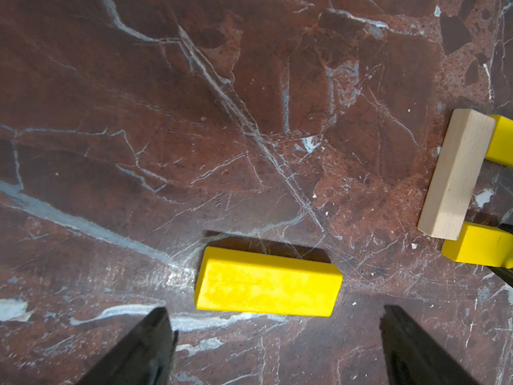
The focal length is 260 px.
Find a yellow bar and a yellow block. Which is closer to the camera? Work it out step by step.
Yellow bar: at (485, 245), depth: about 21.4 cm
Yellow block: at (251, 282), depth: about 15.2 cm
Compare the depths: 15.2 < 21.4
Closer to the camera: yellow block
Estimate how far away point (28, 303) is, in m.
0.132
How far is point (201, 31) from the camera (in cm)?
13.3
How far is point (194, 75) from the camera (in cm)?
13.6
